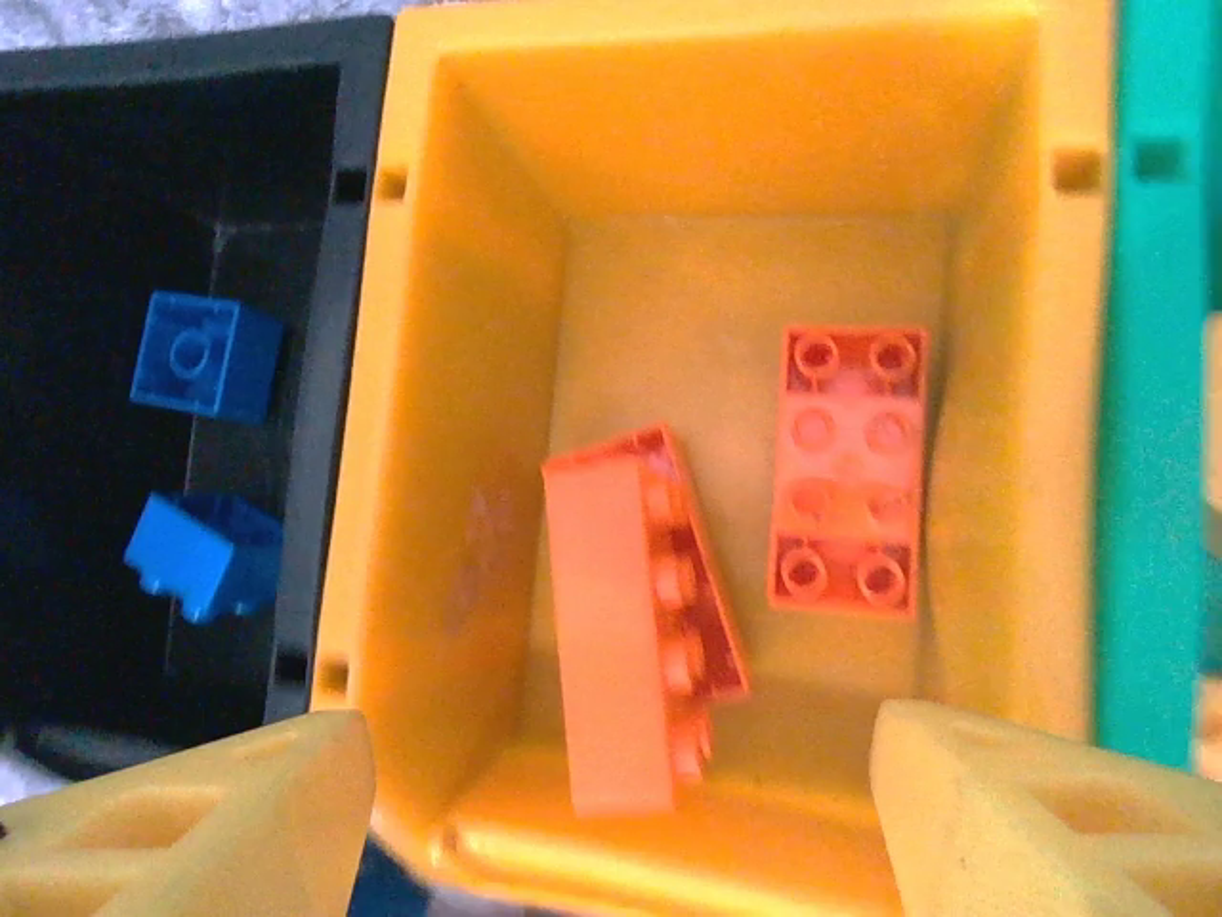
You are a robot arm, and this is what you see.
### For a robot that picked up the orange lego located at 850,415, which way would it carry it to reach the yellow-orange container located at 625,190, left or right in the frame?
Left.

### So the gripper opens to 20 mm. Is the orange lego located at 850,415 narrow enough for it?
No.

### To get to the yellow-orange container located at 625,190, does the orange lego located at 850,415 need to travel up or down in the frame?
Up.

